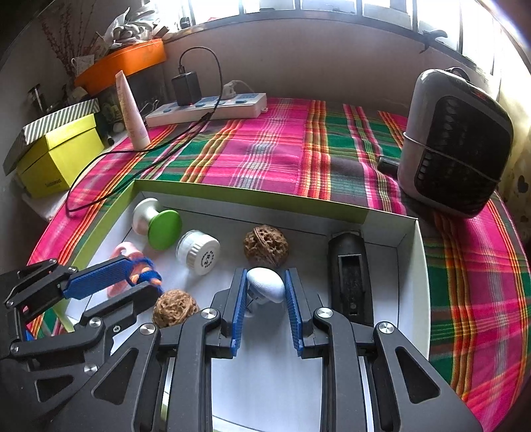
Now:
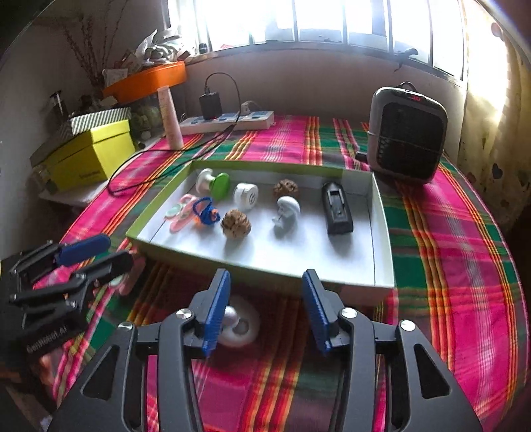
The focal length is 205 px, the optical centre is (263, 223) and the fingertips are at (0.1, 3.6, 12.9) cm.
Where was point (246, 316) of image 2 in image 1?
out of view
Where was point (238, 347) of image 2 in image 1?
out of view
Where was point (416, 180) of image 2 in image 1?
[461, 215]
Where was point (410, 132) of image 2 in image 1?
[465, 146]
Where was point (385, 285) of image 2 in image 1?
out of view
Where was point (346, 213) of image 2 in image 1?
[367, 312]
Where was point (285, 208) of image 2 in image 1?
[258, 294]
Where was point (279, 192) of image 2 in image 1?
[251, 252]
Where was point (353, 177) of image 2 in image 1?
[382, 222]
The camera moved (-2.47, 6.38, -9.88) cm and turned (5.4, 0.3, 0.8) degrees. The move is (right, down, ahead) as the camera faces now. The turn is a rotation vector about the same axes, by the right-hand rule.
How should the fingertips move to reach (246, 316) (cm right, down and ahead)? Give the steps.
Match in image 1: out of view, so can't triangulate
Depth by eye ≈ 13.4 cm
Right of the camera ≈ -1.2 cm
Down from the camera ≈ 6.6 cm
Offset = (right, down, depth) − fingertips = (-1.2, 6.6, 13.4) − (0.1, 3.6, 12.9) = (-1.3, 3.0, 0.5) cm
Between the fingers? no
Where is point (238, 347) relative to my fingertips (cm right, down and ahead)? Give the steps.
Match in image 1: out of view, so can't triangulate
Depth by eye ≈ 12.0 cm
Right of the camera ≈ -1.8 cm
Down from the camera ≈ 8.4 cm
Offset = (right, down, depth) − fingertips = (-1.8, 8.4, 12.0) − (0.1, 3.6, 12.9) = (-1.9, 4.8, -0.9) cm
Between the fingers? no
